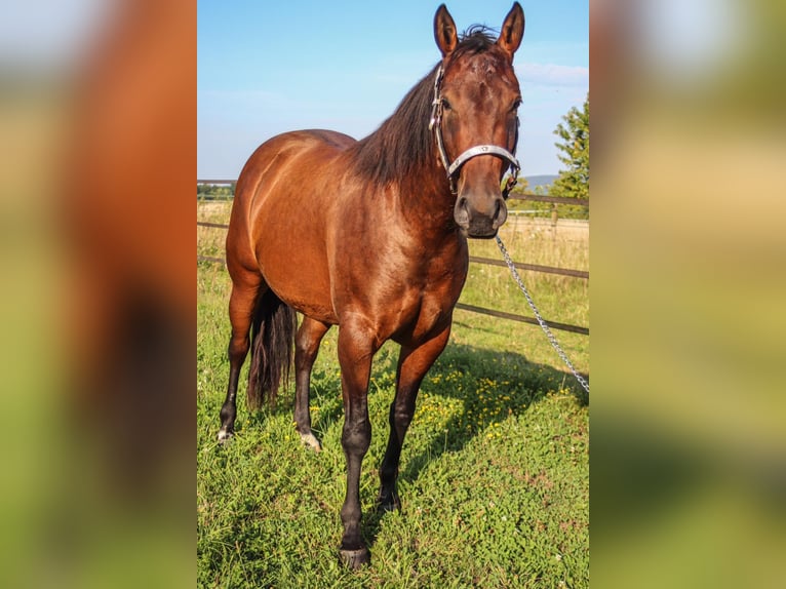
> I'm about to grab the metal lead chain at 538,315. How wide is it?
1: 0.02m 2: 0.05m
1
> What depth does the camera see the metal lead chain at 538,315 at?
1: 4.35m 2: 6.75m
1
